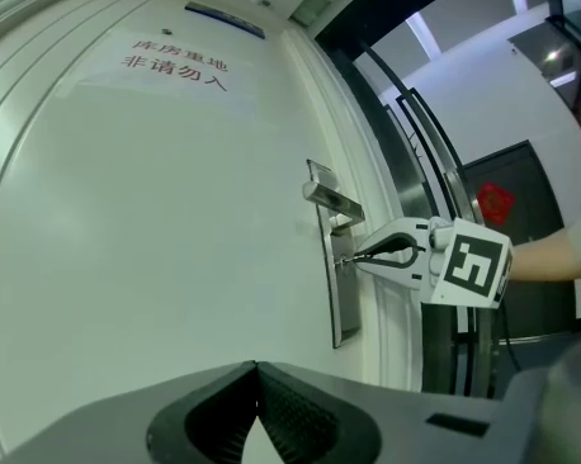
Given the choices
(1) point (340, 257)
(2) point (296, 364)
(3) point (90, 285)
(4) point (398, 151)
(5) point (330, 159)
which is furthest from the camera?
(4) point (398, 151)

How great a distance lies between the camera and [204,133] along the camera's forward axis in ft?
0.80

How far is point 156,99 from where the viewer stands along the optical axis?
21.1cm

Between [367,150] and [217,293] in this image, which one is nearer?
[217,293]

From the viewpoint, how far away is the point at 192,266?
17.5 cm

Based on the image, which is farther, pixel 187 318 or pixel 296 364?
pixel 296 364

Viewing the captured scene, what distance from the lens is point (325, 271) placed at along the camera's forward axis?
0.30m

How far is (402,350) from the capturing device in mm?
317

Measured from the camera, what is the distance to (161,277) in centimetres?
15.2

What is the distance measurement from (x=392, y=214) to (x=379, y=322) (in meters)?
0.24

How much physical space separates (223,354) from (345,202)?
9.64 inches

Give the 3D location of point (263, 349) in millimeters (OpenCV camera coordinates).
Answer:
(-28, 134, 192)

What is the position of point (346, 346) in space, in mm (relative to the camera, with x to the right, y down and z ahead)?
(100, 186, 281)

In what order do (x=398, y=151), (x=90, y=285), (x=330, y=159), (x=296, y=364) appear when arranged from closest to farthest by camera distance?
(x=90, y=285) → (x=296, y=364) → (x=330, y=159) → (x=398, y=151)

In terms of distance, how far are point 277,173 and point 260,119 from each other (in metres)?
0.12

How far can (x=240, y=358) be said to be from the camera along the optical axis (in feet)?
0.56

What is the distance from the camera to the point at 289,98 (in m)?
0.44

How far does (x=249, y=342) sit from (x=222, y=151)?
25.1 cm

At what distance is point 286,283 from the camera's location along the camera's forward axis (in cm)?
24.4

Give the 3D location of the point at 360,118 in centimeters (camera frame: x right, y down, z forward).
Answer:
(25.9, -41.0, 65.5)

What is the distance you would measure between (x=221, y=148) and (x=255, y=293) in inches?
7.95

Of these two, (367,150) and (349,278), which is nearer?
(349,278)

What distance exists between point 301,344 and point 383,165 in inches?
24.21
